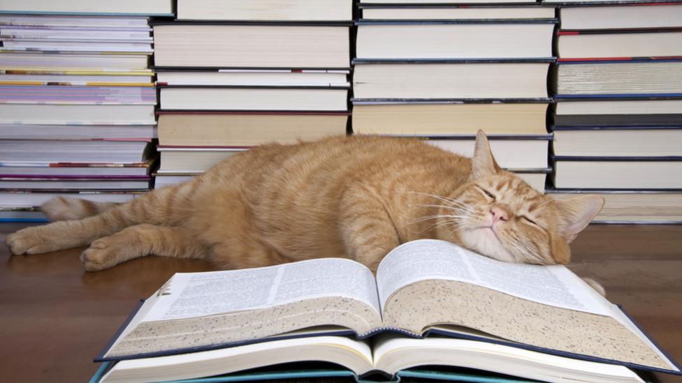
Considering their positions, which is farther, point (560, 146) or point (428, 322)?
point (560, 146)

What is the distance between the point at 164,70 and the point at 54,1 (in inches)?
17.4

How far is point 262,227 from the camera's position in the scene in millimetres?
2053

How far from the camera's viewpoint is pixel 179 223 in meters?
2.18

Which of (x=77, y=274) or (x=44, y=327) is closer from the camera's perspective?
(x=44, y=327)

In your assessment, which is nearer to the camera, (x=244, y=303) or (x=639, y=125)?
(x=244, y=303)

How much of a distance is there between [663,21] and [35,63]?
2.28 m

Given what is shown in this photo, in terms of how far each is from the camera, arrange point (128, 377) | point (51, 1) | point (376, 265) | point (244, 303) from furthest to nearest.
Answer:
point (51, 1), point (376, 265), point (244, 303), point (128, 377)

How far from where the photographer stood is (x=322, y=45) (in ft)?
6.97

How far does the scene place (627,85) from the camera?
213 centimetres

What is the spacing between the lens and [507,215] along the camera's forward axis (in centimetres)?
155

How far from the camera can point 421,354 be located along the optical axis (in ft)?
3.49

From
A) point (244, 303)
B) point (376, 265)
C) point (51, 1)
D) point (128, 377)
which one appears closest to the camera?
point (128, 377)

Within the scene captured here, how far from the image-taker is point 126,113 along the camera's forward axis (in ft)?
7.12

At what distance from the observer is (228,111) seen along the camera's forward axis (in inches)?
85.8

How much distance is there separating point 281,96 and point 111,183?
75 cm

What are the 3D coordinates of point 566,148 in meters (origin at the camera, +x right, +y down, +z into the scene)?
(0.87, -0.16, 2.22)

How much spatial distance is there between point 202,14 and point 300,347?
1445 mm

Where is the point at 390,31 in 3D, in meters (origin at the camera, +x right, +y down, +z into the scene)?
(0.18, -0.59, 2.11)

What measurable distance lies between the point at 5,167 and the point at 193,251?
0.80m

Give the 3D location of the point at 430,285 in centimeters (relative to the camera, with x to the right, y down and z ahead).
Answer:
(19, 20, 122)

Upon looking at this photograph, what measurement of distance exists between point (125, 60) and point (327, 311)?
1.44m

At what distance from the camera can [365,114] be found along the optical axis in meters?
2.19
